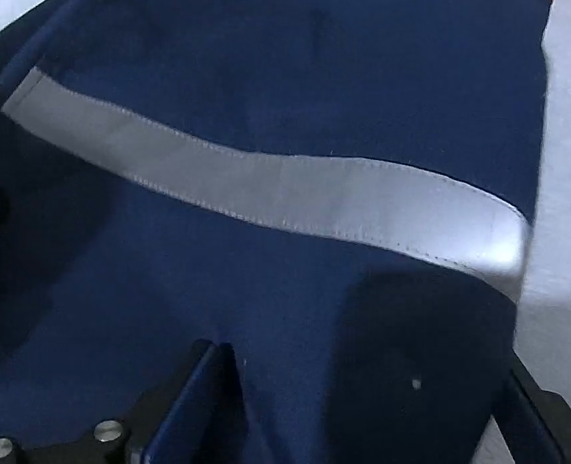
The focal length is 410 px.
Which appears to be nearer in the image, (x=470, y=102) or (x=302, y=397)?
(x=302, y=397)

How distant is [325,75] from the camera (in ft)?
0.461

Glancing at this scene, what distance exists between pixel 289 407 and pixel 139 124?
0.344 feet

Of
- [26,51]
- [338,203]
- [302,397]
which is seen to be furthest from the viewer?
[26,51]

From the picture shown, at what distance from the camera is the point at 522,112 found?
0.429 ft

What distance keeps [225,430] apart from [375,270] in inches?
2.38

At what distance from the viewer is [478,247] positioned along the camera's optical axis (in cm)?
11.0

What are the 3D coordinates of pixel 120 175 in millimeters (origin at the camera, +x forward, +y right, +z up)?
(132, -57, 19)

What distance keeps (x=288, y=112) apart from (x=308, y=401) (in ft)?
0.301

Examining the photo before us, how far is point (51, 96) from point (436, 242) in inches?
6.11

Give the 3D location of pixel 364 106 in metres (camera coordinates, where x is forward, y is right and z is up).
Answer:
(0.133, 0.026, 0.043)

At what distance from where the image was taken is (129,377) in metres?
0.108

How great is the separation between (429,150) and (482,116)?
27 mm

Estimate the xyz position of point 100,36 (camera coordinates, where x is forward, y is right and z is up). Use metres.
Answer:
(0.153, -0.084, 0.084)

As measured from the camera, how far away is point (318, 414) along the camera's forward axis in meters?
0.093

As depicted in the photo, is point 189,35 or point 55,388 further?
point 189,35

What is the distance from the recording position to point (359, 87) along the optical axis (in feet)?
0.448

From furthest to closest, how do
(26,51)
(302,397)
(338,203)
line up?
(26,51) → (338,203) → (302,397)

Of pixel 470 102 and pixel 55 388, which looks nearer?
pixel 55 388

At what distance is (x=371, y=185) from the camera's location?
121 mm

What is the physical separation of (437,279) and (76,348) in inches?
4.26

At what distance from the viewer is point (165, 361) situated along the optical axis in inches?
4.36

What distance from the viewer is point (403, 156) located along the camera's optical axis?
0.406ft
